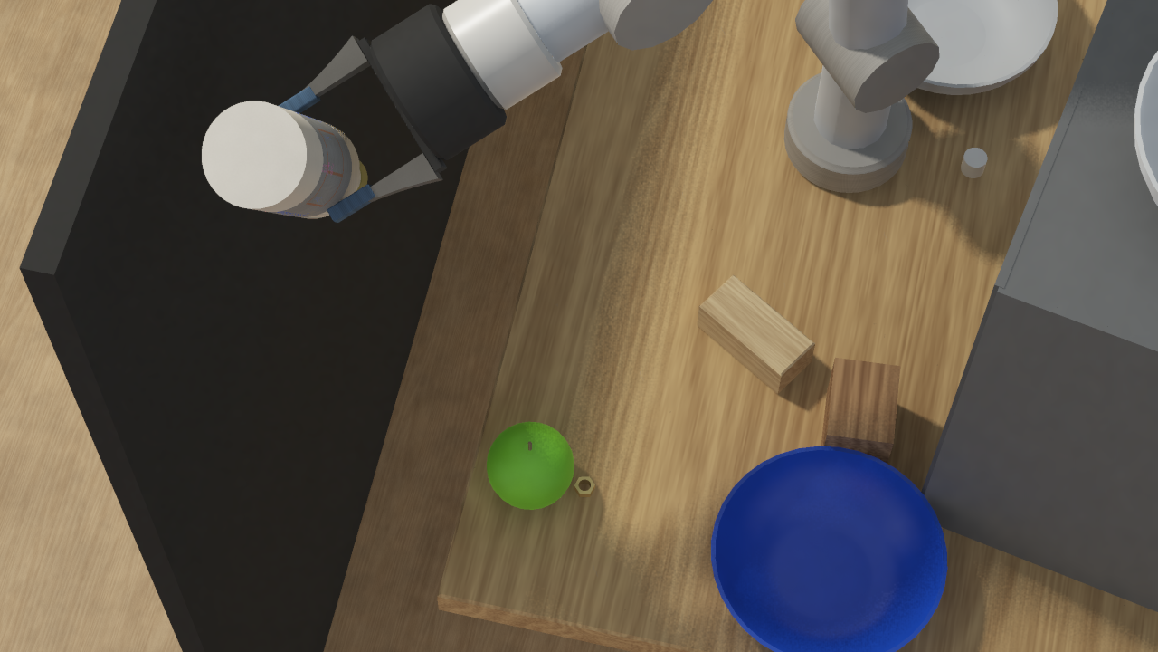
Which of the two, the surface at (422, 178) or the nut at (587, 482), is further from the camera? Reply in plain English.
I think the nut at (587, 482).
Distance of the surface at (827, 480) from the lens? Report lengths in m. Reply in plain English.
Somewhere near 1.65 m.
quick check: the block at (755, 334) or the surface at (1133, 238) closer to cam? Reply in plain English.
The surface at (1133, 238), I think.
